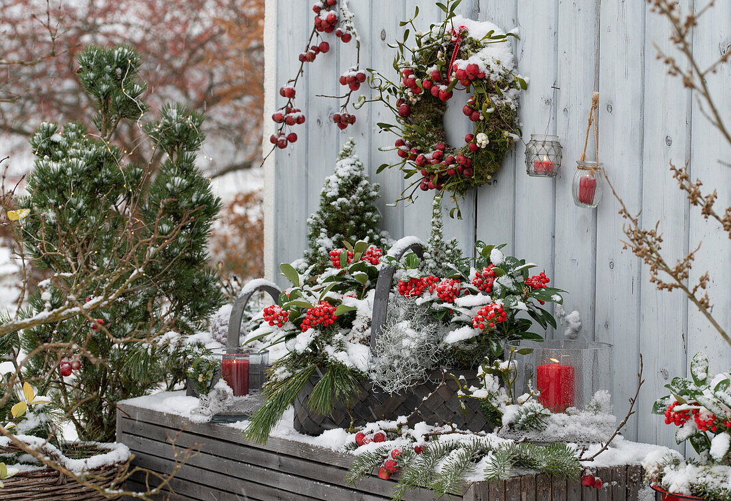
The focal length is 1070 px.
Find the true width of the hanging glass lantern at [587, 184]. 0.06 meters
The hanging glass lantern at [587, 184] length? 0.10 meters
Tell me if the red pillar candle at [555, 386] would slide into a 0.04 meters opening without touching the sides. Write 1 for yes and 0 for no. 0
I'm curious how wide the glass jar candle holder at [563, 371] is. 0.18 meters
